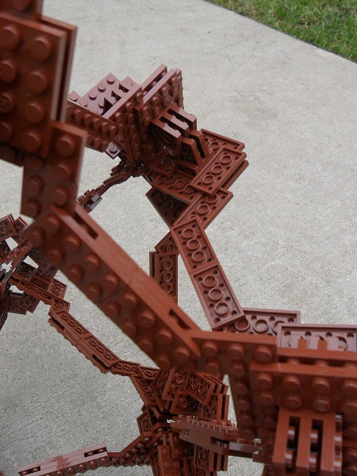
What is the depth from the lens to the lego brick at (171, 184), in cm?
28.2
